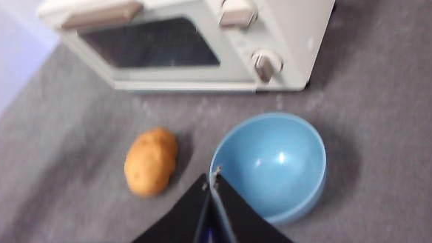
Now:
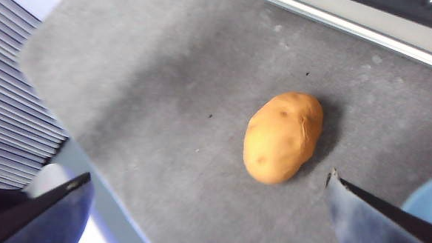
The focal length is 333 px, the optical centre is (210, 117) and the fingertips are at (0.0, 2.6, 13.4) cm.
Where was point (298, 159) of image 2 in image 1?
[162, 168]
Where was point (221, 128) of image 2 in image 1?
[116, 180]
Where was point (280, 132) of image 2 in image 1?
[144, 153]
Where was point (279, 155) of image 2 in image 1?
[146, 167]
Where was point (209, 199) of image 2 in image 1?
[113, 232]
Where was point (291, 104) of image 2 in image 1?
[149, 135]
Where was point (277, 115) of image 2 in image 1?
[141, 144]
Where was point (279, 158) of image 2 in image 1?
[147, 169]
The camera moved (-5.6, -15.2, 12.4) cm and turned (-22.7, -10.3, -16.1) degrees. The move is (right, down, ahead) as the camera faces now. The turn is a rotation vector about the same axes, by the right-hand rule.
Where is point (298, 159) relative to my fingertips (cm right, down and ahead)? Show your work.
Match in image 1: (162, 168)
Lens distortion: small
Without the rotation = (162, 168) rotated by (22.7, 10.3, 16.1) degrees = (228, 28)
Disparity in y = 28 − 159 = -131 px
Pixels from centre = 28 − 117 = -89 px
Depth = (focal length × move down − pixels from centre × move ahead) / disparity = (333 × (-15.2) − (-89) × 12.4) / (-131) = (-5061.6 − (-1103.6)) / (-131) = -3958 / (-131) = 30.2 cm
Right of the camera = (x − centre x) × depth / focal length = (298 − 210) × 30.2 / 333 = 8.0 cm
Down from the camera = (y − centre y) × depth / focal length = (159 − 117) × 30.2 / 333 = 3.8 cm
From the fingertips = (right, down, depth) − fingertips = (8.0, 3.8, 30.2) − (0.0, 2.6, 13.4) = (8.0, 1.2, 16.8) cm
Is that point where the fingertips would close? no
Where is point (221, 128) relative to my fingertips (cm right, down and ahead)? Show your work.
Match in image 1: (116, 180)
Lens distortion: small
Without the rotation = (116, 180) rotated by (22.7, 10.3, 16.1) degrees = (182, 28)
Disparity in y = 28 − 128 = -100 px
Pixels from centre = 28 − 117 = -89 px
Depth = (focal length × move down − pixels from centre × move ahead) / disparity = (333 × (-15.2) − (-89) × 12.4) / (-100) = (-5061.6 − (-1103.6)) / (-100) = -3958 / (-100) = 39.6 cm
Right of the camera = (x − centre x) × depth / focal length = (221 − 210) × 39.6 / 333 = 1.3 cm
Down from the camera = (y − centre y) × depth / focal length = (128 − 117) × 39.6 / 333 = 1.3 cm
From the fingertips = (right, down, depth) − fingertips = (1.3, 1.3, 39.6) − (0.0, 2.6, 13.4) = (1.3, -1.3, 26.2) cm
Is that point where the fingertips would close? no
